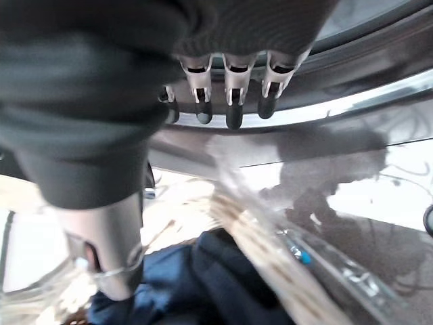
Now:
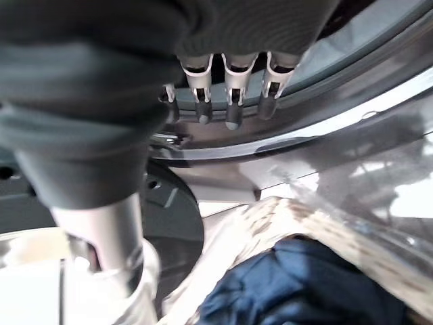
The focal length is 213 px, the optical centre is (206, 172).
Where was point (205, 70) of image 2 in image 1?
on the gripper
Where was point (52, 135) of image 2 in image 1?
on the gripper
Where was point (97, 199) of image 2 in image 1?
on the gripper
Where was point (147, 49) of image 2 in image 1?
on the gripper
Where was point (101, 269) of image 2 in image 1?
on the gripper
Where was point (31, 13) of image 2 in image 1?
on the gripper
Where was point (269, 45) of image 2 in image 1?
on the gripper
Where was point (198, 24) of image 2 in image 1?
on the gripper
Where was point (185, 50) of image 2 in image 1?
on the gripper
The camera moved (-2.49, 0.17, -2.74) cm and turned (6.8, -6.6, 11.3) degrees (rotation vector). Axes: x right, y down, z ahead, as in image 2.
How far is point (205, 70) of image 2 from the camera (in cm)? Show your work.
Match in image 1: it moves with the camera, so can't triangulate
Depth ~ 12.3 cm
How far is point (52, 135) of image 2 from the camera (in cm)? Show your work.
Match in image 1: it moves with the camera, so can't triangulate
Depth ~ 4.8 cm
